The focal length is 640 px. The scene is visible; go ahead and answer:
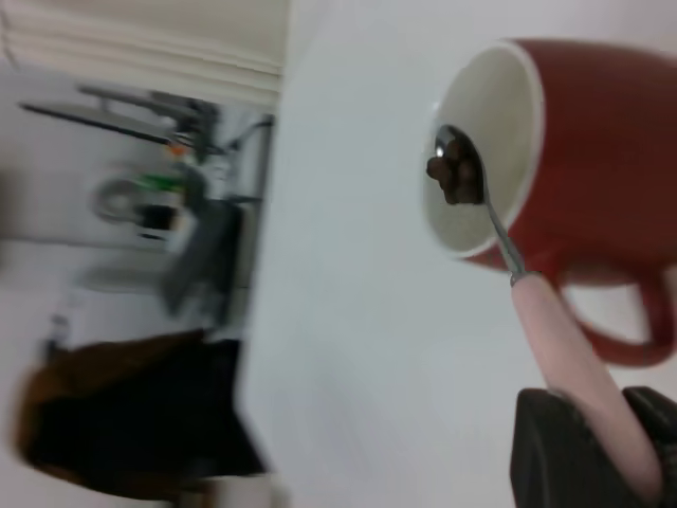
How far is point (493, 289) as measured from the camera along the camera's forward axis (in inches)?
14.54

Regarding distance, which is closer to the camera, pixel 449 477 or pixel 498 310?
pixel 498 310

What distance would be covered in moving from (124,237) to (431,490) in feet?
8.888

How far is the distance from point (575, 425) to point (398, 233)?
38.7 centimetres

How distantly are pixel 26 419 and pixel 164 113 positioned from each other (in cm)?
104.3

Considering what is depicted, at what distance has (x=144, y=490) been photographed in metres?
2.076

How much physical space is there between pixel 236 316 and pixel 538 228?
1166 mm

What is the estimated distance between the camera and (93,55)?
2.624 feet

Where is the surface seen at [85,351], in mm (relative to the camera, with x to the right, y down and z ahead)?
(-857, 318, 2243)

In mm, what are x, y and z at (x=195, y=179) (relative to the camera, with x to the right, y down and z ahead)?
(-424, -249, 1987)

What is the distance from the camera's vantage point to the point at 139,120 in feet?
6.443

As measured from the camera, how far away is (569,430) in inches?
4.13

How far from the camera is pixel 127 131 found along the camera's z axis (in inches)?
68.40

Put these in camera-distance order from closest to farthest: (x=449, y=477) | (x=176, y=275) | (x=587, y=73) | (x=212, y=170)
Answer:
(x=587, y=73) < (x=449, y=477) < (x=176, y=275) < (x=212, y=170)

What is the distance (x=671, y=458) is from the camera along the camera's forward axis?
0.104 m

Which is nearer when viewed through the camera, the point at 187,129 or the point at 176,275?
the point at 176,275

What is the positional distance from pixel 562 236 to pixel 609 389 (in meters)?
0.107

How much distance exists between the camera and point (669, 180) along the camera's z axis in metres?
0.219

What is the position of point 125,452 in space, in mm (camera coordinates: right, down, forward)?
(-653, 606, 2042)

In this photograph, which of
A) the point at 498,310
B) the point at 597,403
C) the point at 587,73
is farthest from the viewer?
the point at 498,310

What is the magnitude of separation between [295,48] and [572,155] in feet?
2.095

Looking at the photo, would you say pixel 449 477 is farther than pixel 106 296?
No

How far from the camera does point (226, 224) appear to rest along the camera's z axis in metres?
1.314
